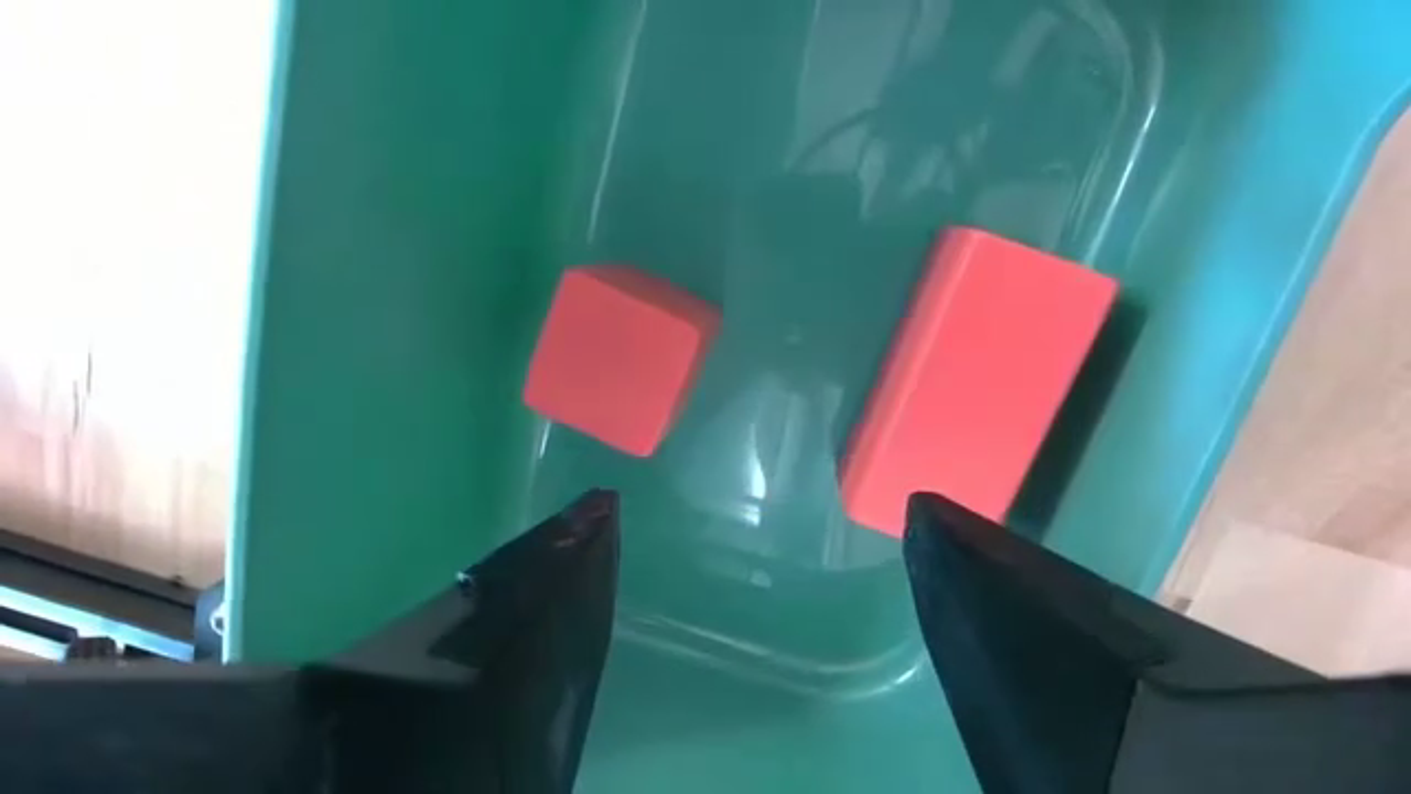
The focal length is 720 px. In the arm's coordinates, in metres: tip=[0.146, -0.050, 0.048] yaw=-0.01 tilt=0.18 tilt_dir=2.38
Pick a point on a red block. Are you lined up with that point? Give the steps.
Red block: at (629, 329)
Going straight down, the gripper lands at: (788, 423)
Gap right in the picture ≈ -0.030 m
Gap up in the picture ≈ 0.027 m
Picture right, in the arm's axes = (cos(yaw), sin(yaw)) = (cos(-0.01), sin(-0.01)) = (1.000, -0.010)
Picture up, in the arm's axes = (-sin(yaw), cos(yaw)) = (0.010, 1.000)
Move = gap right * picture right + gap up * picture up = -0.030 * (1.000, -0.010) + 0.027 * (0.010, 1.000) = (-0.030, 0.027) m
New position = tip + move = (0.146, -0.050) + (-0.030, 0.027) = (0.116, -0.023) m
Length of the move = sqrt((-0.030)^2 + 0.027^2) = 0.040 m
Lined up (within 0.02 m)? 0.040 >= 0.02, so no
